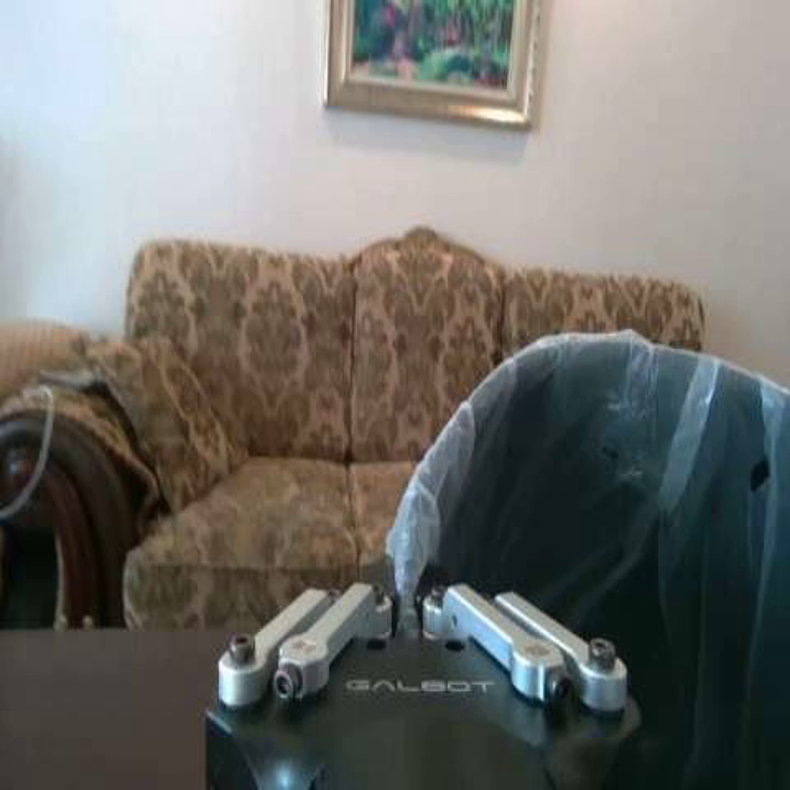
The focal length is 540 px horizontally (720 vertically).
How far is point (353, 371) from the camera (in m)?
1.837
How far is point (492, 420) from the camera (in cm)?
23.3
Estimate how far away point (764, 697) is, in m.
0.249
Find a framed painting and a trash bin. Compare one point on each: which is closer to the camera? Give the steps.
Framed painting: at (436, 58), depth ≈ 203.5 cm
Trash bin: at (634, 484), depth ≈ 26.0 cm
Compare the depths: 26.0 < 203.5
Closer to the camera: trash bin
